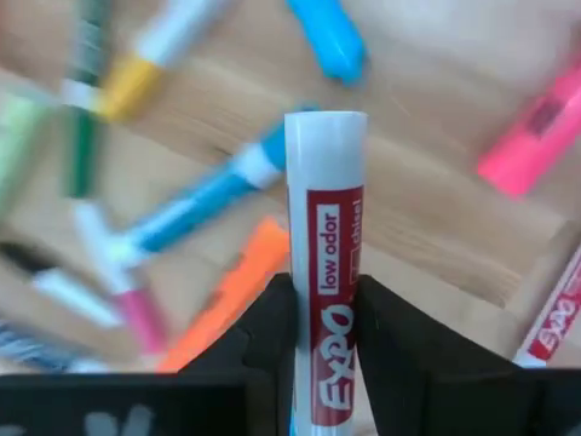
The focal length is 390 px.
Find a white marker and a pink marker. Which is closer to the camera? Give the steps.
White marker: at (323, 133), depth ~ 8.3 cm
Pink marker: at (563, 113), depth ~ 12.4 cm
Depths: 8.3 < 12.4
Closer: white marker
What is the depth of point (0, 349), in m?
0.24
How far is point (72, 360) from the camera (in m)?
0.23
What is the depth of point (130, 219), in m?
0.20
